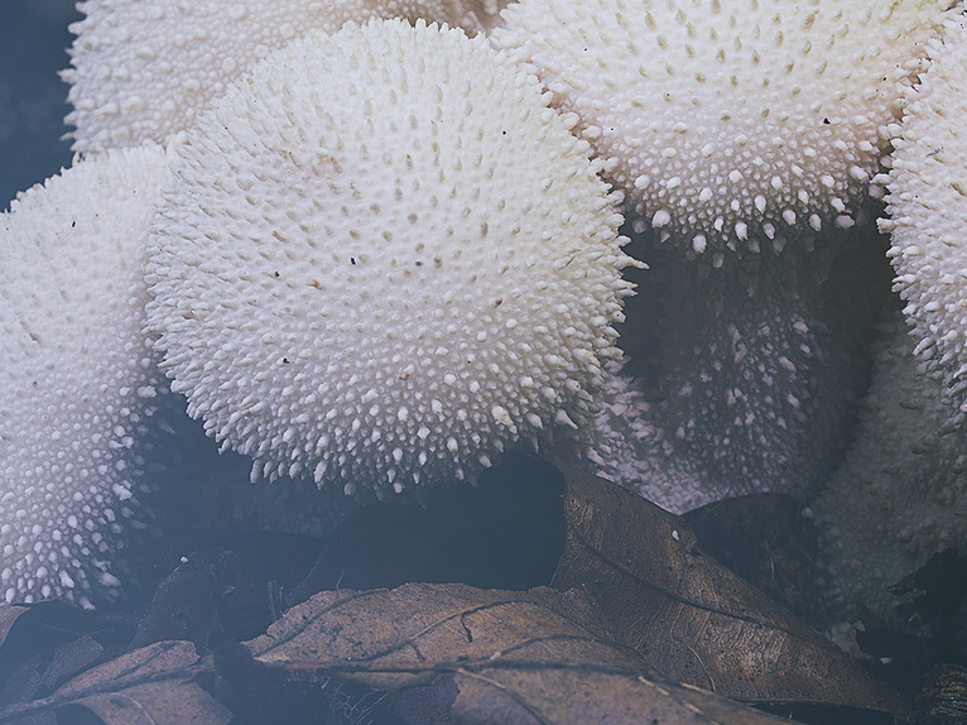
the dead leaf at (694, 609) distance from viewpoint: 0.067 meters
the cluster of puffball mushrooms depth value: 0.066 meters
